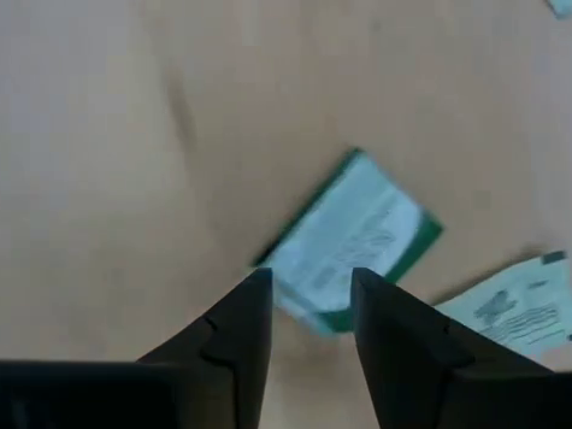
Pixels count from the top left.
> what's the real distance the point at 205,159 to the point at 225,199
Give it in cm.
1.4
> Distance of the point at 0,166 from the lens? Give it in cm.
11.0
> Please report the distance between the lens and the point at 418,77. Give it in cm.
12.2
> Calculate the distance from the point at 64,263 to the point at 418,77. Give it in cm.
12.3
> Camera distance of the point at 522,164? Give it in cm.
13.0
> How far does the camera sit from the point at 64,263? Give it in cm.
11.6
